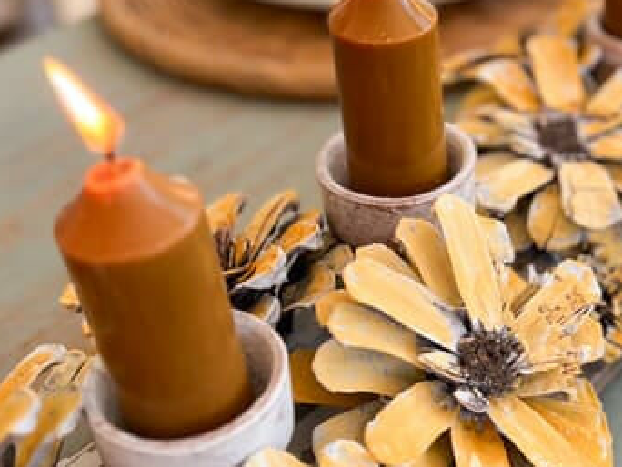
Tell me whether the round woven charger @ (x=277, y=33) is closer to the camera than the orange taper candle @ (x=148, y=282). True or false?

false

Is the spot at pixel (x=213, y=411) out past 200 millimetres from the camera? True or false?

true

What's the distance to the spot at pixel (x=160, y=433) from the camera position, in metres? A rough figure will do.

0.58 metres

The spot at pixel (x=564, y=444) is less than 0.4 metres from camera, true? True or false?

false

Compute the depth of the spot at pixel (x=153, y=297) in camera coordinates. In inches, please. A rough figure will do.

21 inches

